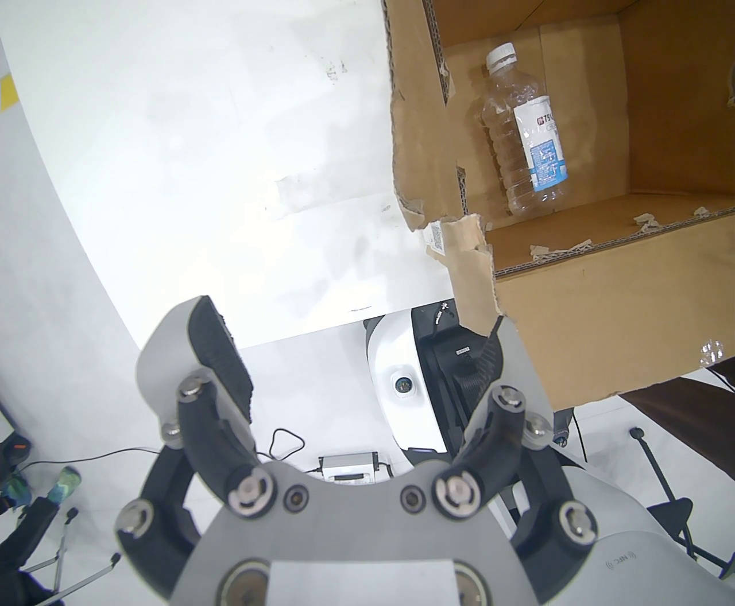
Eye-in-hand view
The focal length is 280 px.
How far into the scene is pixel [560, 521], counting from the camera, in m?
The z-distance from the camera to pixel [560, 521] is 0.063 m.
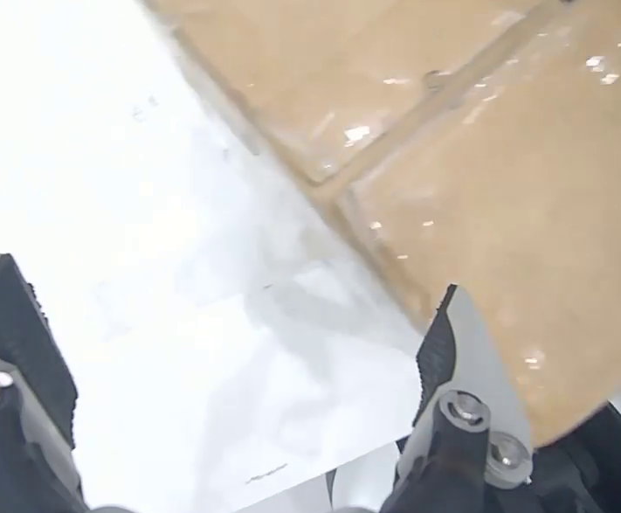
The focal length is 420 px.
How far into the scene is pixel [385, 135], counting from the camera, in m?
The z-distance from the camera to pixel [385, 135] is 0.156 m.
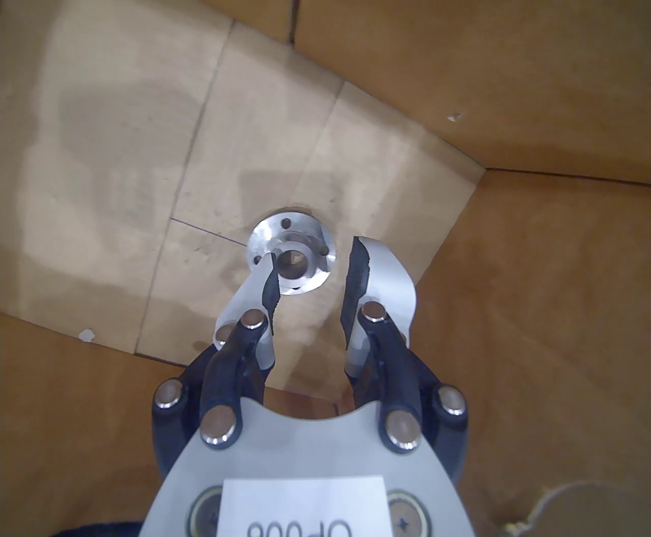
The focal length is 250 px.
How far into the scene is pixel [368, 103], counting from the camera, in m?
The z-distance from the camera to pixel [368, 103] is 0.133 m.
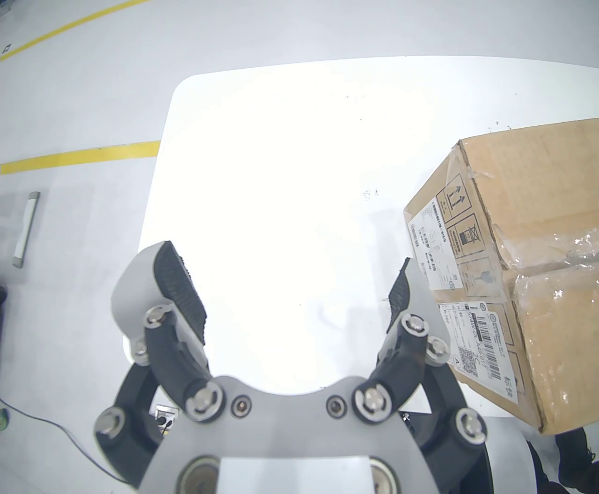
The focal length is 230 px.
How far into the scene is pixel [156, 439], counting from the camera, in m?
The z-distance from the camera to pixel [156, 439] is 0.067 m.
